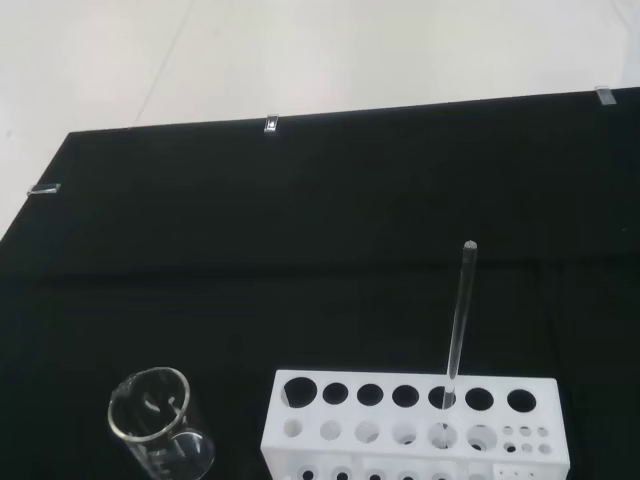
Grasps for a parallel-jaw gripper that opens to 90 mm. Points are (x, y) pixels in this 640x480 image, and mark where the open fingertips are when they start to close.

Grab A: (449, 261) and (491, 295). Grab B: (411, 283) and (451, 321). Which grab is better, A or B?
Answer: A

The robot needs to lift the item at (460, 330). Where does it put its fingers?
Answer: [[448, 267], [479, 296]]

